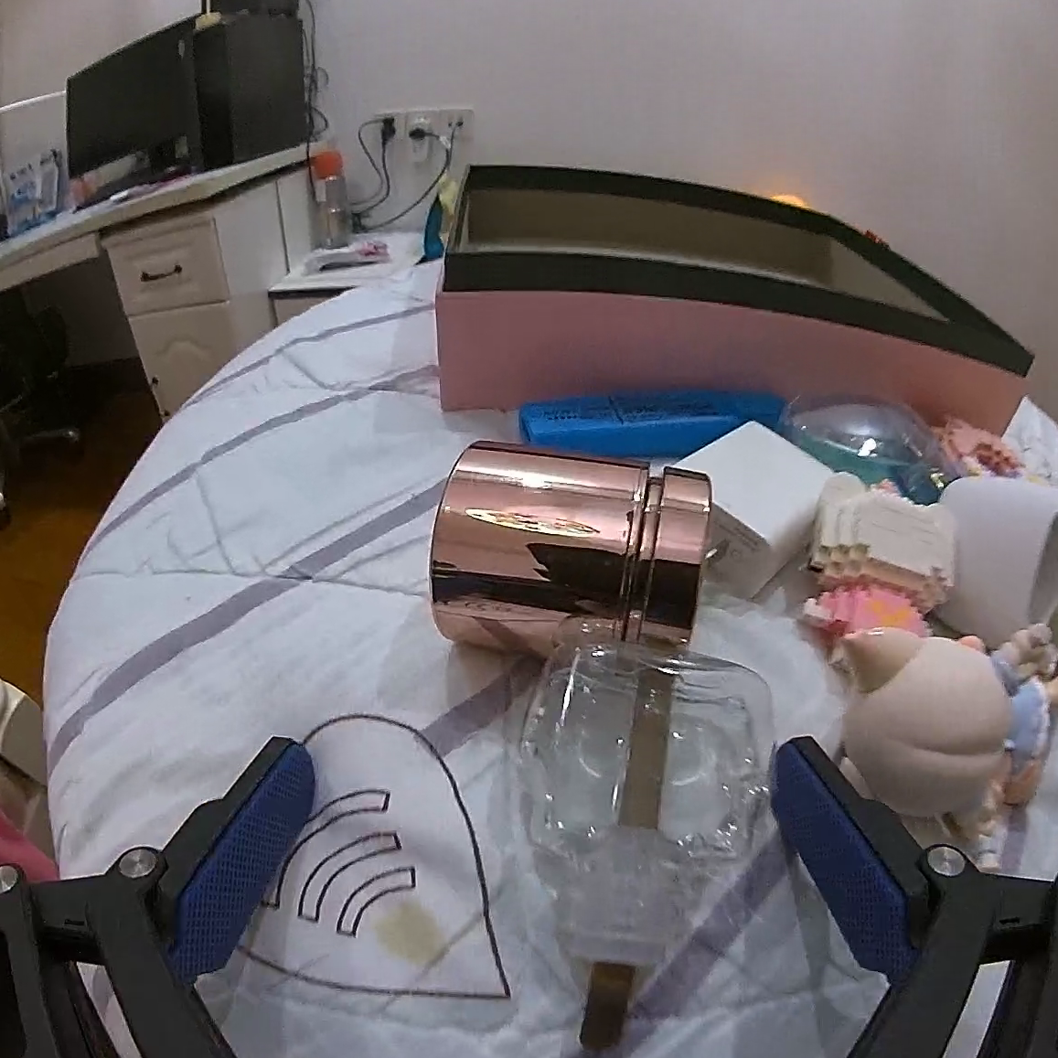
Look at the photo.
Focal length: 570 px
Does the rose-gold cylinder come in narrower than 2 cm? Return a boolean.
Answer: False
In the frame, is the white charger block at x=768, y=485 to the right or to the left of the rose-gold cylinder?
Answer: Right.
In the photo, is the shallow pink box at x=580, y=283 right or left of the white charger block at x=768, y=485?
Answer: Left.
